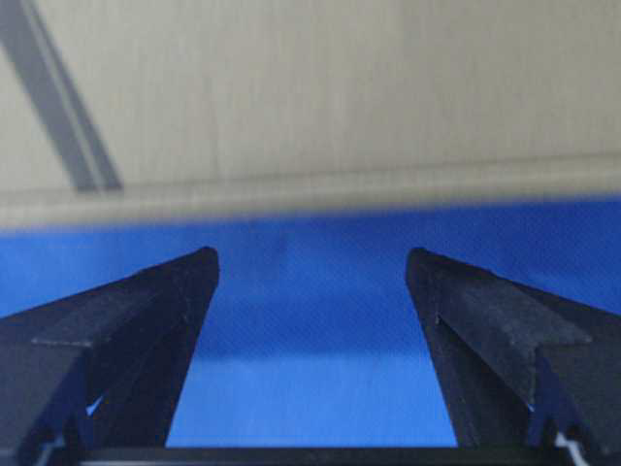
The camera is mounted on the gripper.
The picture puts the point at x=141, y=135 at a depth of 11 centimeters.
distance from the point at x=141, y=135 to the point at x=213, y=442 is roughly 12 centimeters
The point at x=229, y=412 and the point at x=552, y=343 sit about 13 centimeters from each other.
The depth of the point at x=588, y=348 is 9 centimeters.
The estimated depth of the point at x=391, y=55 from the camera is 10 centimeters.
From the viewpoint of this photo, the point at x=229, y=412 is 20 centimeters away.
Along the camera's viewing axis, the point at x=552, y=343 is 9 centimeters out.
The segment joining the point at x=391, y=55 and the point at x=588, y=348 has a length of 5 centimeters.
